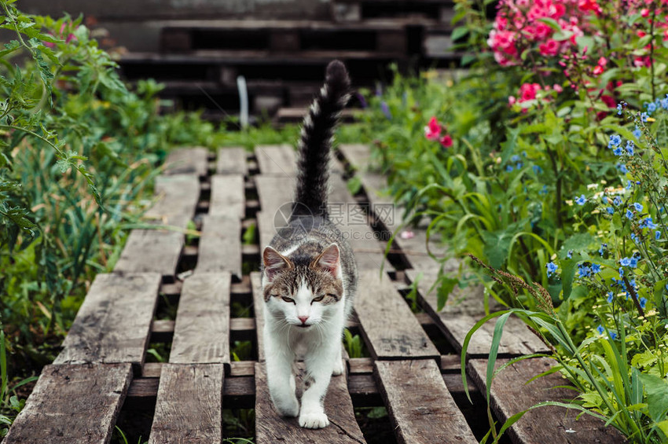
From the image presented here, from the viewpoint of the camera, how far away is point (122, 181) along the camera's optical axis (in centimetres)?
453

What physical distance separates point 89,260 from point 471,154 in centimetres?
213

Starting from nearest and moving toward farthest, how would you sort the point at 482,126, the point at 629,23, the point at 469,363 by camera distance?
the point at 469,363 < the point at 629,23 < the point at 482,126

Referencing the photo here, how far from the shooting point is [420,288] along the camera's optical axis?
3.21 m

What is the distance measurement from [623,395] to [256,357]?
150 cm

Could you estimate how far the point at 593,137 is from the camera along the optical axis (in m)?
3.30

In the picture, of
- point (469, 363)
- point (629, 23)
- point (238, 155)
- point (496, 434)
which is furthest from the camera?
point (238, 155)

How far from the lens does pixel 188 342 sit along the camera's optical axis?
2.70m

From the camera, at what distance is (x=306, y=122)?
2899 millimetres

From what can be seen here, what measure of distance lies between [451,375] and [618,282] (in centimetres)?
66

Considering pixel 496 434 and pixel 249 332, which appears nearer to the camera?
pixel 496 434

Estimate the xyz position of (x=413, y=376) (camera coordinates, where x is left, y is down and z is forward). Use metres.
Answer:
(-0.28, 0.55, 2.41)

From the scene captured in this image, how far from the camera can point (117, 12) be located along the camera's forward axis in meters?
7.22

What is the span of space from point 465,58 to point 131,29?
166 inches

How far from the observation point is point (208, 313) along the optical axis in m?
2.96

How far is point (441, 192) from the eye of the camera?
3913 mm

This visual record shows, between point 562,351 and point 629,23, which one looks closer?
point 562,351

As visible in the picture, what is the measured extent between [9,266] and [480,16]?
10.2 feet

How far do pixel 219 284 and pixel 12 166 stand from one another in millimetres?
1049

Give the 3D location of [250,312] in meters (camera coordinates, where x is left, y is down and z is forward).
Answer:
(0.40, 0.43, 3.26)

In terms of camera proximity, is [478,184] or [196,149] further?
[196,149]

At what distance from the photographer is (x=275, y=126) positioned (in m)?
6.80

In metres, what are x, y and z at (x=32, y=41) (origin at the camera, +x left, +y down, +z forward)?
(0.92, -0.55, 2.10)
